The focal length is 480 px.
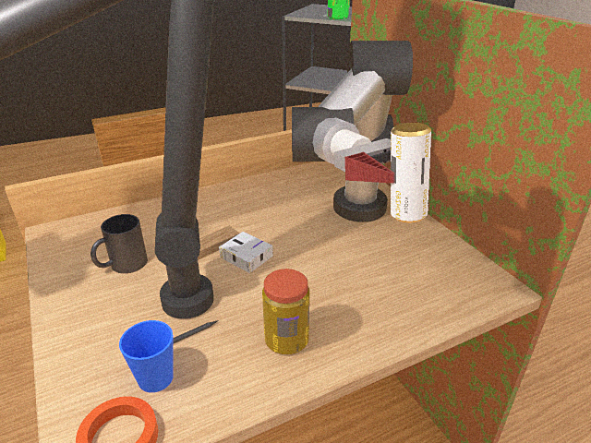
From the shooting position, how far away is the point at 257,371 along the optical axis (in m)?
0.777

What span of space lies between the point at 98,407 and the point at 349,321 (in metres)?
0.428

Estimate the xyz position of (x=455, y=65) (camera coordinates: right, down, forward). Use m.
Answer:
(0.322, -0.315, 0.972)

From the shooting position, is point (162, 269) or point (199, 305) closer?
point (199, 305)

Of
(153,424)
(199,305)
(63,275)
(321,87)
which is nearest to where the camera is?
(153,424)

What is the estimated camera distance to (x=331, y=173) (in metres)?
1.351

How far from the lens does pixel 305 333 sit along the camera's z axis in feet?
2.605

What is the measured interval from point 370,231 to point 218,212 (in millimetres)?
369

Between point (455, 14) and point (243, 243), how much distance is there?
24.45 inches

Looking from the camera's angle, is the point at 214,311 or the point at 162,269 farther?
the point at 162,269

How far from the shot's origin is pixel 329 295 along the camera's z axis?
92.7cm

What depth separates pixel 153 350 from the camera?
2.530ft

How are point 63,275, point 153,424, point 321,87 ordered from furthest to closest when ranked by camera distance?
1. point 321,87
2. point 63,275
3. point 153,424

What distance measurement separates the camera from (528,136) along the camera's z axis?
86.0cm

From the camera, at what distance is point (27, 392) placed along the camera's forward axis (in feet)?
4.823

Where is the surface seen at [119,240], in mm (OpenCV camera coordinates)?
(-341, 37, 939)

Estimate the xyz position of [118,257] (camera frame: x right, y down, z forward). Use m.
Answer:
(-0.352, 0.073, 0.962)

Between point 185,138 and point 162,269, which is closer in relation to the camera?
point 185,138

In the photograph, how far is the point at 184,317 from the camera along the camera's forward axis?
86.9 centimetres

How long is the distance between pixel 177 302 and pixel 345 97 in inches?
18.64

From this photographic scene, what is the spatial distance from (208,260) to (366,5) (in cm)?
72.8

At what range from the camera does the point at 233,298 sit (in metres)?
0.921

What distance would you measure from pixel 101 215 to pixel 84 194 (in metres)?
0.062
